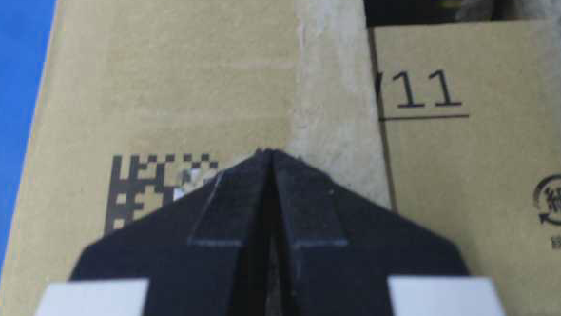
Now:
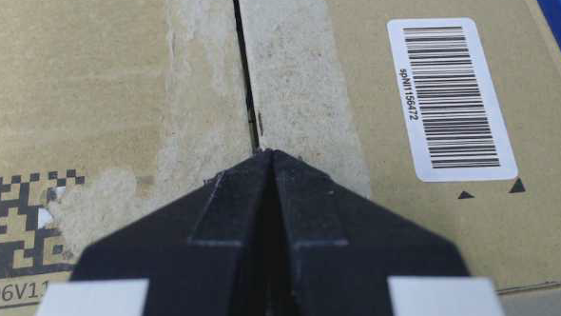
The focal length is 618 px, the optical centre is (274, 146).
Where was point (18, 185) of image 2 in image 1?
[154, 164]
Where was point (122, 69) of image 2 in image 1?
[253, 58]
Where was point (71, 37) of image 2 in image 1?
[204, 24]
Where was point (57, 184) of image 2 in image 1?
[192, 167]
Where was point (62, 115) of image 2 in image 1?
[196, 100]
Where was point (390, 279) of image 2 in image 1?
on the gripper
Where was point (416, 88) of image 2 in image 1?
moved
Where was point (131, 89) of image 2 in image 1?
[263, 80]
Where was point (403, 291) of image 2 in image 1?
on the gripper
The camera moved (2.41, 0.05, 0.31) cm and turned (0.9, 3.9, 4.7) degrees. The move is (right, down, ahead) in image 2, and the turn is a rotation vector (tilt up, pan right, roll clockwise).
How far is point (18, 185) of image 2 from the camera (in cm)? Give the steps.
In image 1: (154, 164)
Lens distortion: small
Corrected for the turn = (154, 164) rotated by (-0.9, -3.9, -4.7) degrees = (112, 186)
Parallax in x = 112 - 18 = 94 px
Pixels from centre = 112 - 274 = -162 px
Depth = (focal length · move right - pixels from centre · move ahead) / parallax = (618 · 2.41 - (-162) · 0.31) / 94 = (1489.38 - (-50.22)) / 94 = 1539.6 / 94 = 16.4 cm
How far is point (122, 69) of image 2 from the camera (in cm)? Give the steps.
In image 1: (253, 58)
Lens distortion: small
Corrected for the turn = (253, 58) rotated by (-0.9, -3.9, -4.7) degrees = (204, 71)
Parallax in x = 204 - 122 = 82 px
Pixels from centre = 204 - 274 = -70 px
Depth = (focal length · move right - pixels from centre · move ahead) / parallax = (618 · 2.41 - (-70) · 0.31) / 82 = (1489.38 - (-21.7)) / 82 = 1511.08 / 82 = 18.4 cm
